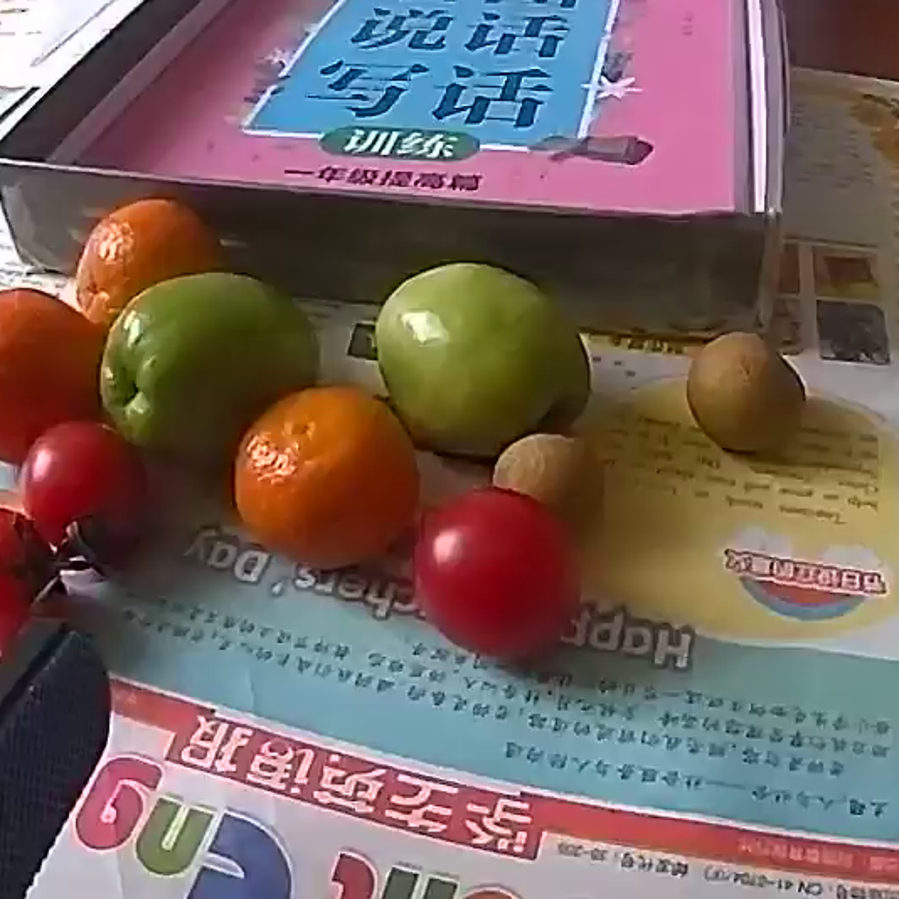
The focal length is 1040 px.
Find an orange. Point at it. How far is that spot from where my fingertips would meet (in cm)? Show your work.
Where the fingertips would meet: at (551, 611), depth ≈ 12.9 cm
Orange: at (324, 467), depth ≈ 19.7 cm
Forward = object depth - fingertip depth = 19.7 - 12.9 = 6.8 cm
Right of the fingertips ≈ -4.4 cm
Down from the fingertips ≈ -0.9 cm
Distance = sqrt(forward^2 + right^2 + down^2) = sqrt(6.8^2 + (-4.4)^2 + (-0.9)^2) = 8.1 cm
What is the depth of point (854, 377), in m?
0.26
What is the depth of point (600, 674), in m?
0.19
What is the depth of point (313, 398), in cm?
21.0
